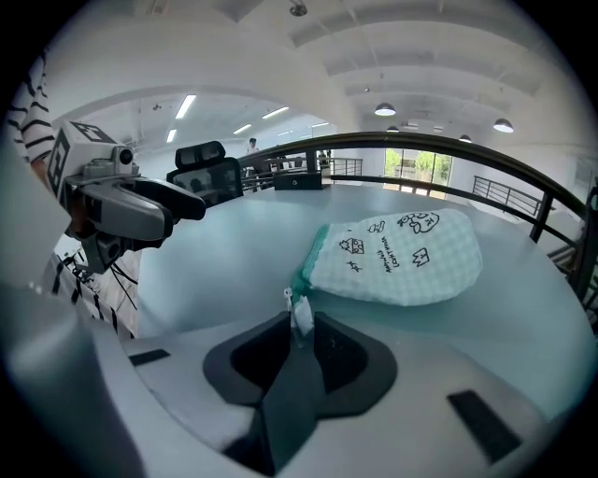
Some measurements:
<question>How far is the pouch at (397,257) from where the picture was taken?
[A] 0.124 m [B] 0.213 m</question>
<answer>A</answer>
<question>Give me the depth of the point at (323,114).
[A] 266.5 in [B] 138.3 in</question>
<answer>B</answer>
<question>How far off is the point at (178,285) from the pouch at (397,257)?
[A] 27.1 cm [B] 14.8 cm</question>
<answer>A</answer>
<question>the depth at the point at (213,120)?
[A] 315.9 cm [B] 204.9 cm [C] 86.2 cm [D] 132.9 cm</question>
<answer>A</answer>
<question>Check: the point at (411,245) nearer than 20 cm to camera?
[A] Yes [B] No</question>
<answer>A</answer>
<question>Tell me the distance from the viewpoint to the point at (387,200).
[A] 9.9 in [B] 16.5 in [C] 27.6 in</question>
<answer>B</answer>
